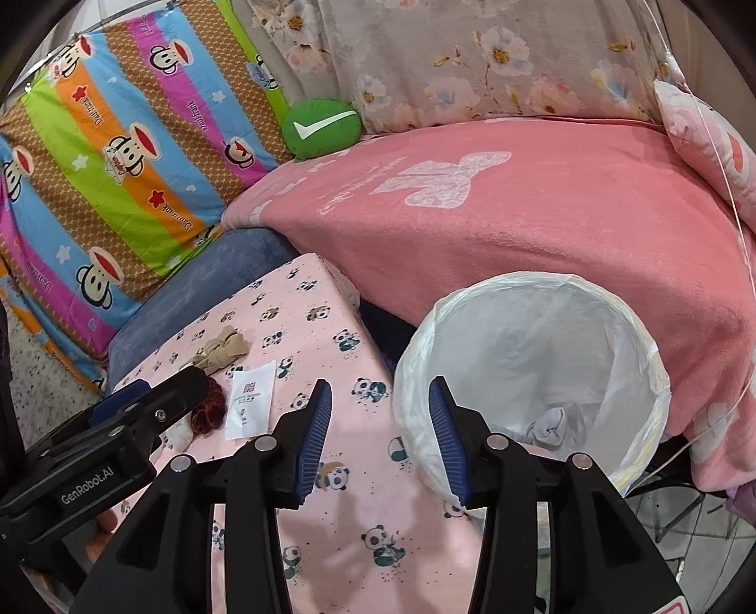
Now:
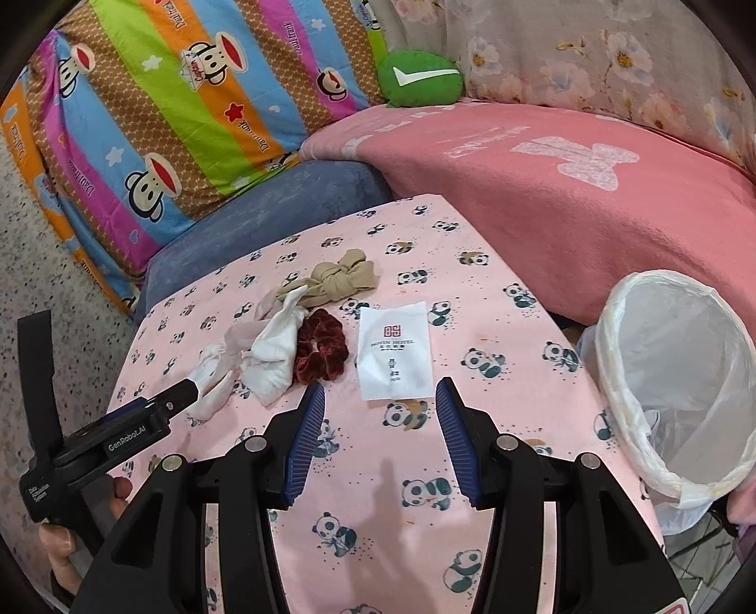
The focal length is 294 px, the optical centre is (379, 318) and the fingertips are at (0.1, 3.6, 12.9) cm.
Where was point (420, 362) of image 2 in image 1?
[262, 408]
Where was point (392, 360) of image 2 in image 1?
[243, 409]
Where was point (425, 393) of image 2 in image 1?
[262, 431]
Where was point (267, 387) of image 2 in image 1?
[179, 439]
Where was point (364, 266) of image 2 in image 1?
[234, 338]
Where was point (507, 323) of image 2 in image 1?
[329, 367]
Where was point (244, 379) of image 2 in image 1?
[166, 434]
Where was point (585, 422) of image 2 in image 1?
[380, 446]
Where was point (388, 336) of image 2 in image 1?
[246, 391]
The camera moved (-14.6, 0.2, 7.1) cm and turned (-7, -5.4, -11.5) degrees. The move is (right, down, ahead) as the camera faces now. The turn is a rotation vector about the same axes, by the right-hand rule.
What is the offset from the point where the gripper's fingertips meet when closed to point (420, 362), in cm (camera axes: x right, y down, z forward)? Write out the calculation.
In image 1: (262, 408)
Lens distortion: too large to triangulate
Depth by eye: about 23.6 cm
Right of the camera = (x - centre x) * depth / focal length = (420 - 379) * 23.6 / 294 = 3.3 cm
Down from the camera = (y - centre y) * depth / focal length = (362 - 318) * 23.6 / 294 = 3.5 cm
From the fingertips = (right, down, depth) - fingertips = (3.3, 3.5, 23.6) - (0.1, 3.6, 12.9) = (3.2, -0.1, 10.7) cm
Is that point where the fingertips would close? no
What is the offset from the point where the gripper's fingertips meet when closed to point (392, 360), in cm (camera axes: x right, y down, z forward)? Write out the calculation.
In image 1: (243, 409)
Lens distortion: too large to triangulate
Depth by eye: about 23.9 cm
Right of the camera = (x - centre x) * depth / focal length = (392 - 379) * 23.9 / 294 = 1.1 cm
Down from the camera = (y - centre y) * depth / focal length = (360 - 318) * 23.9 / 294 = 3.4 cm
From the fingertips = (right, down, depth) - fingertips = (1.1, 3.4, 23.9) - (0.1, 3.6, 12.9) = (1.0, -0.2, 11.0) cm
Is that point where the fingertips would close? no
